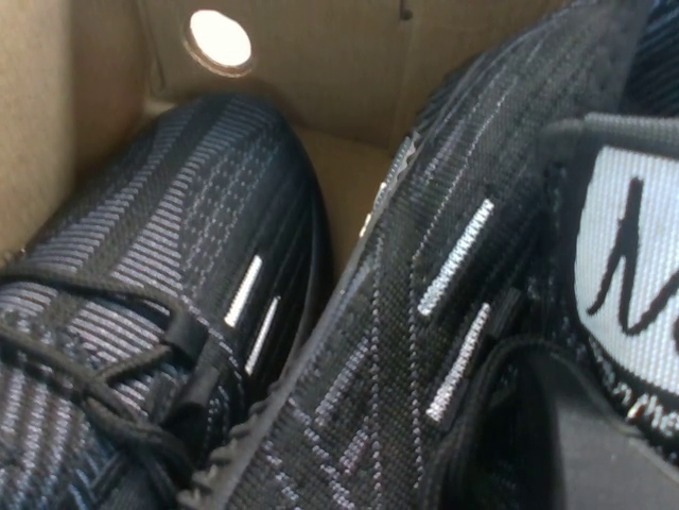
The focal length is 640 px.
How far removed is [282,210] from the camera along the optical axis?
0.187m

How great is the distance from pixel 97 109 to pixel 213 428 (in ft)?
0.454

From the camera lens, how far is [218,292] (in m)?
0.158

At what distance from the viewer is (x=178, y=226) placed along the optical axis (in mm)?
165

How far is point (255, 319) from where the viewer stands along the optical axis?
163 millimetres

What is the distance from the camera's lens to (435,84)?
0.217 metres

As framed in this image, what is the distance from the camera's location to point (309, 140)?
0.253 m

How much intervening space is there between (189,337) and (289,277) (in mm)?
43

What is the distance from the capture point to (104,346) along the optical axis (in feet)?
0.444

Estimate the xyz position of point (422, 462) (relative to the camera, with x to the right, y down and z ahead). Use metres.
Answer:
(0.014, 0.030, 0.100)

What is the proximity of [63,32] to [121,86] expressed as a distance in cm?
3.8

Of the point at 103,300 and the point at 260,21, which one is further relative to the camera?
the point at 260,21

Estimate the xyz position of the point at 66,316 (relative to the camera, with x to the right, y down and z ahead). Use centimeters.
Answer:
(-5.8, 1.0, 13.9)

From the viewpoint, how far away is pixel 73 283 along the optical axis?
0.470ft

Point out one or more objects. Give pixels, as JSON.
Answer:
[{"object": "shoe", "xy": [425, 319]}]

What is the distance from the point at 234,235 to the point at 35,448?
0.073 metres

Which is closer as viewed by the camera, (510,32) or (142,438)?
(142,438)

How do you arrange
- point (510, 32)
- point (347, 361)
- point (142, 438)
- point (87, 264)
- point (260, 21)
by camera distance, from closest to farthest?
point (347, 361) < point (142, 438) < point (87, 264) < point (510, 32) < point (260, 21)
